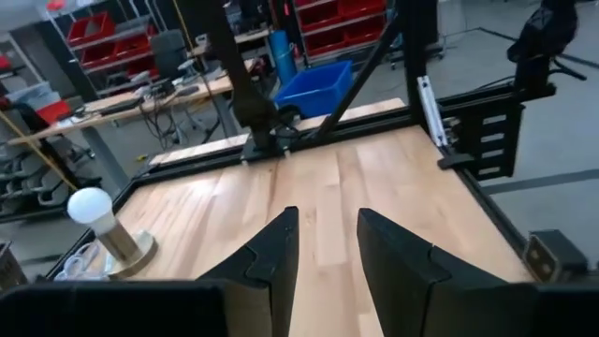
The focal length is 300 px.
Input: What's the distance to the point at (501, 30) from the camera position?
Output: I'd estimate 12.1 ft.
Input: What distance is the white bulb at pixel (101, 222) from the camera at?
Output: That's 1.6 ft.
Input: From this vantage point, how far off is the point at (220, 307)?
Output: 0.1 ft.
Input: Work out how far the point at (462, 42) is from the camera's viewpoint.
Output: The point at (462, 42) sits about 12.7 ft away.
Input: Could you figure out which of the point at (444, 84) and the point at (23, 35) is farther away?
Output: I'd go with the point at (23, 35).
